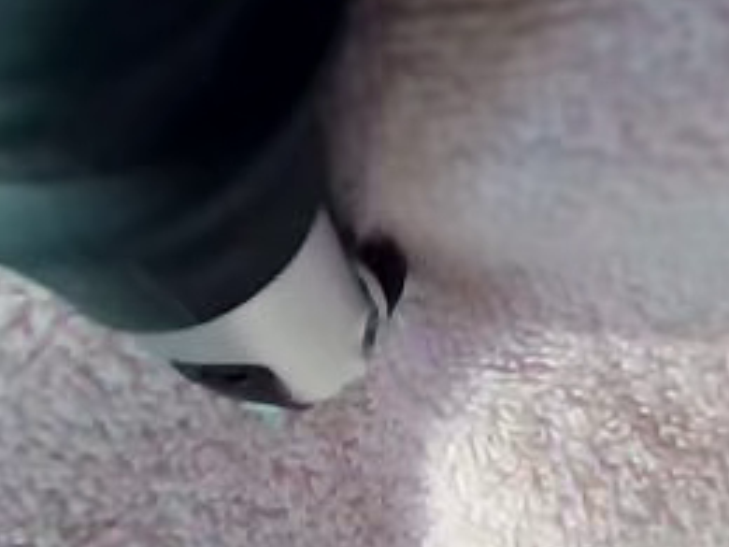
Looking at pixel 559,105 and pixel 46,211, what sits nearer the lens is pixel 46,211.
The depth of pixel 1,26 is 6 cm.
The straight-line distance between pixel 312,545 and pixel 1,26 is 9 cm.
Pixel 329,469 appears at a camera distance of 12 cm.
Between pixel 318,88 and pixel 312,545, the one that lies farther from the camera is pixel 312,545.
